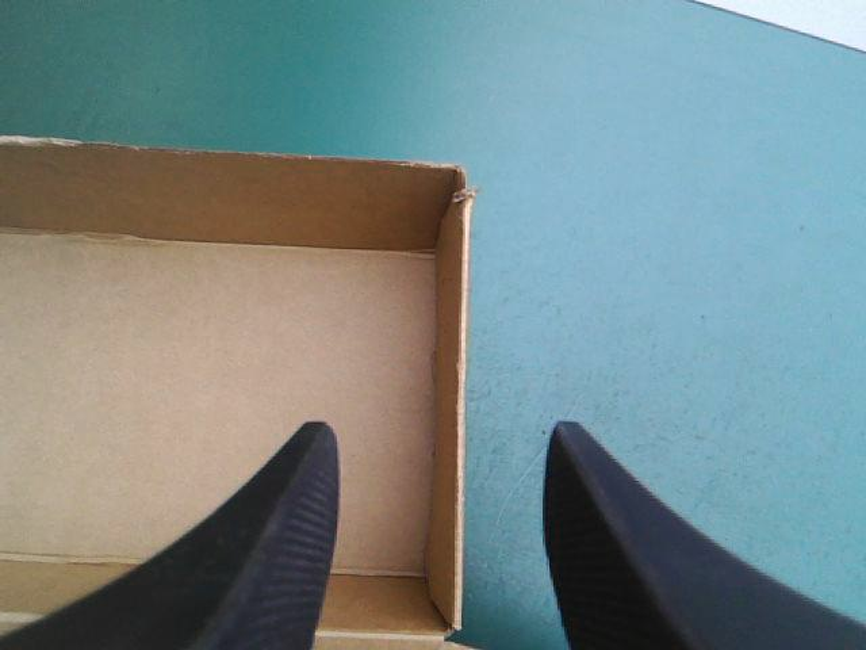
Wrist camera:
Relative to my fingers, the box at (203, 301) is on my left.
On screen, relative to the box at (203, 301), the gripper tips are lower.
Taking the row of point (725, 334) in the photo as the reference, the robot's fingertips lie below it.
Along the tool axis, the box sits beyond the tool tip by 10 inches.
